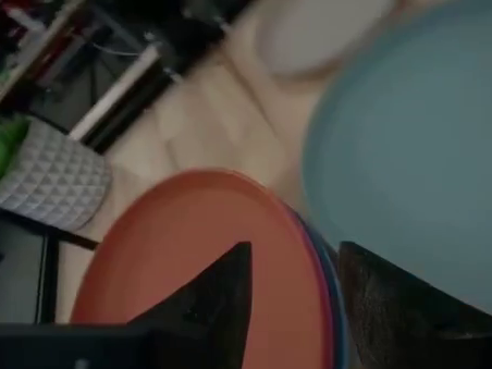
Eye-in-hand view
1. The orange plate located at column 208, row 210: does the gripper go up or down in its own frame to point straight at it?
down
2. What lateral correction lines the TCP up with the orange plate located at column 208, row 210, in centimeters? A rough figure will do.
left: 5 centimeters
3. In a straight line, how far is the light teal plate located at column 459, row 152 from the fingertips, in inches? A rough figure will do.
5 inches
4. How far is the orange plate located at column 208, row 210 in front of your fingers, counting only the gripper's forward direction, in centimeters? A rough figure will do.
12 centimeters
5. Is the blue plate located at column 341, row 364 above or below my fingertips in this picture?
below
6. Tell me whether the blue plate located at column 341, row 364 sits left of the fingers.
no
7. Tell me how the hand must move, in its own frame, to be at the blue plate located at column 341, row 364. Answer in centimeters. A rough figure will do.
right: 2 centimeters, down: 6 centimeters, forward: 2 centimeters
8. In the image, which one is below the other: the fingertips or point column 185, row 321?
point column 185, row 321
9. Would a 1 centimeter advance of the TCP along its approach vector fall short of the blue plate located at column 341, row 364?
yes
